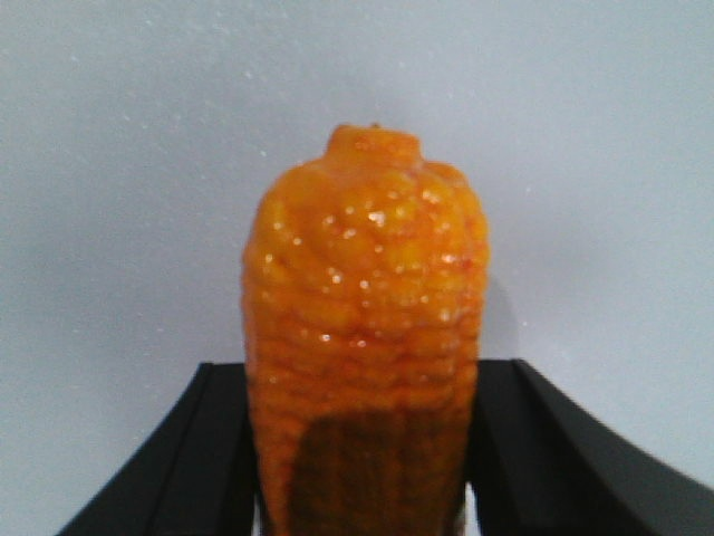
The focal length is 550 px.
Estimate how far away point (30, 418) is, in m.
0.155
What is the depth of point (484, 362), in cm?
11.0
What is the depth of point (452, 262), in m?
0.085
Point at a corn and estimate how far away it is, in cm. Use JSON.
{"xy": [365, 256], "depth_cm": 8.1}
